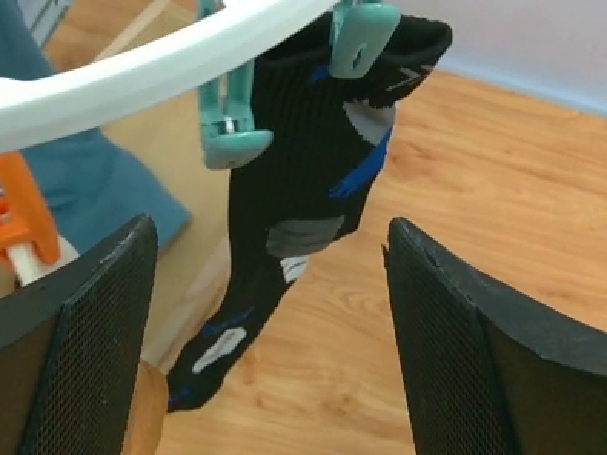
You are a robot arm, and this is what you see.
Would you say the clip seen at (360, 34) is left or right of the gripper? Looks like right.
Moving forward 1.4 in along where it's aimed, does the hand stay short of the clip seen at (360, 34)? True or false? True.
